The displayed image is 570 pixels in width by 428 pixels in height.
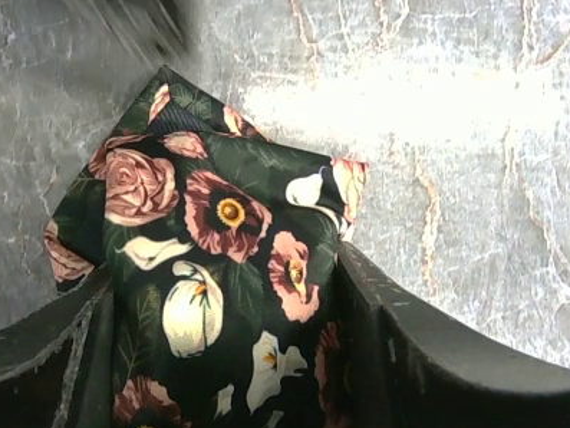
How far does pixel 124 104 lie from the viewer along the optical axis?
0.156 metres

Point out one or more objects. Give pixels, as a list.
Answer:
- dark tie (211, 226)

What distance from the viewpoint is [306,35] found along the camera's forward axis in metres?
0.162

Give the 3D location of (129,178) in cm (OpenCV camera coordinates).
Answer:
(-3.2, -0.7, 11.6)

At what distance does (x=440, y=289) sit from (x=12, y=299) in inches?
4.85

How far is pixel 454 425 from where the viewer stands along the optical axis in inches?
2.53

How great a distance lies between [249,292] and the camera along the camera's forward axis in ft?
0.362

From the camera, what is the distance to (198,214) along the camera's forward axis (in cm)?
11.6

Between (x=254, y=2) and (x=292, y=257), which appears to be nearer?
(x=292, y=257)

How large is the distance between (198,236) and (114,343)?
0.086 ft

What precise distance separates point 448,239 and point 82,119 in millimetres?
112

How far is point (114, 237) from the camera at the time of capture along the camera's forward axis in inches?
4.27

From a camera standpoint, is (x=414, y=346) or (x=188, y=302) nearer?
(x=414, y=346)

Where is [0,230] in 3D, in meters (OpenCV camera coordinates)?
(-0.080, 0.005, 0.153)

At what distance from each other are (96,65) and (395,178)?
9.2cm

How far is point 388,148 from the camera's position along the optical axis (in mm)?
167

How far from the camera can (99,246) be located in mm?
136

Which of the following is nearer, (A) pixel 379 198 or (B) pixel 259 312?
(B) pixel 259 312
